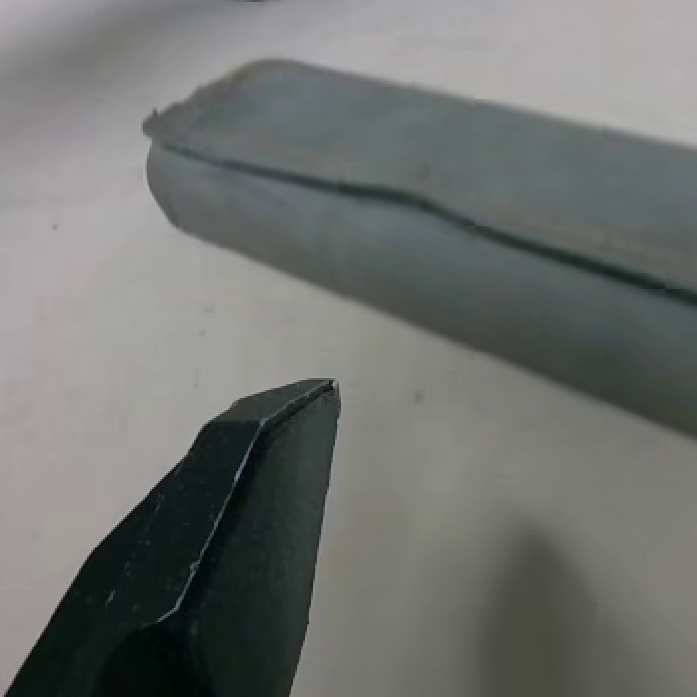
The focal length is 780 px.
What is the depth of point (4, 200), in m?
0.231
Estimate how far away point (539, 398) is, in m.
0.148
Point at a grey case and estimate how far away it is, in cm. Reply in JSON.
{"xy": [648, 272], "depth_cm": 12.5}
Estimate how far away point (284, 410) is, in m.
0.086
